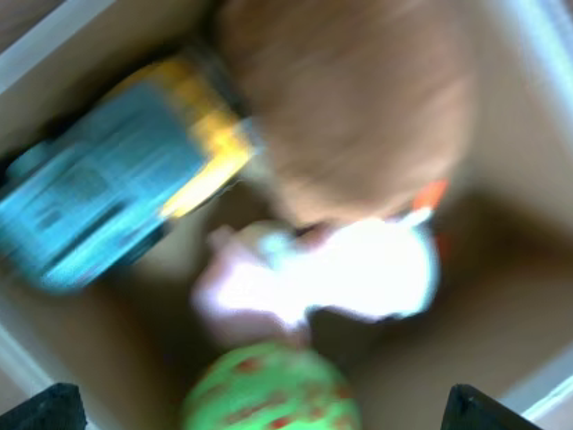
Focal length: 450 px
The lateral correction needed for the container @ <566, 264> is to the right.
